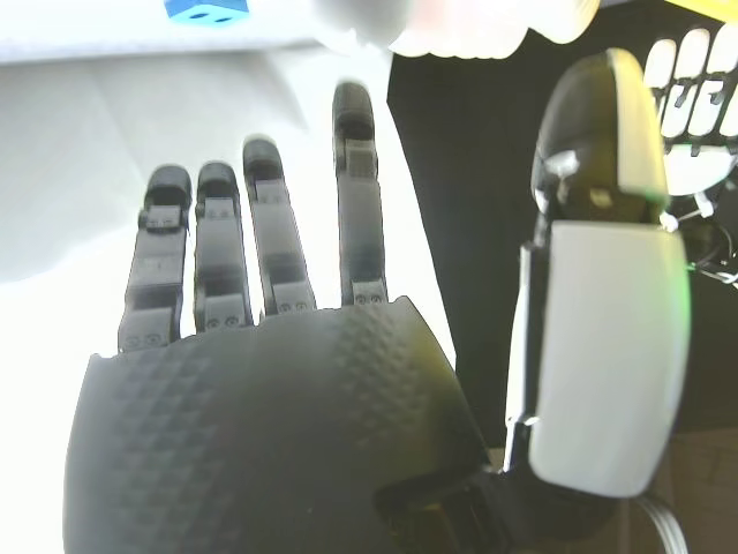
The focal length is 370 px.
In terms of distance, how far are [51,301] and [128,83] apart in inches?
7.56

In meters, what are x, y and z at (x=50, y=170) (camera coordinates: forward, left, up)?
(0.266, 0.245, 0.097)

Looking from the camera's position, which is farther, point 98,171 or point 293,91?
point 293,91

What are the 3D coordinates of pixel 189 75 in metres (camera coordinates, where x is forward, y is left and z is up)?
(0.331, 0.169, 0.206)

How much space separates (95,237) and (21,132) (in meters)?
0.09

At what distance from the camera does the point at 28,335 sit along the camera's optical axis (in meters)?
0.27

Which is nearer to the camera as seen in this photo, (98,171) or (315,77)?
(98,171)

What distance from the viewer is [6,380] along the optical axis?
0.843 feet

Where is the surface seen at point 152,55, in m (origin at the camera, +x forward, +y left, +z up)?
(0.308, 0.192, 0.212)

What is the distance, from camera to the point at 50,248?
10.65 inches

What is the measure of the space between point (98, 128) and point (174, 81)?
82mm

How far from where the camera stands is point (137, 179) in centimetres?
31.3

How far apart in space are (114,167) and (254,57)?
0.18 meters

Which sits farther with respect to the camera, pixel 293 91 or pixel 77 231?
pixel 293 91

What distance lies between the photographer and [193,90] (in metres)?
0.34

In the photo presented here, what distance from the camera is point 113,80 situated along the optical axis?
29.1cm

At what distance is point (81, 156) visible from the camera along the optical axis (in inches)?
11.03

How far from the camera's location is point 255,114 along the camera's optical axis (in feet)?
1.25

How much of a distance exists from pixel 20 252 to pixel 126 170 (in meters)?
0.10

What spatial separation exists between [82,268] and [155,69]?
7.27 inches

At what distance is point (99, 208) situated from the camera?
29.4 centimetres
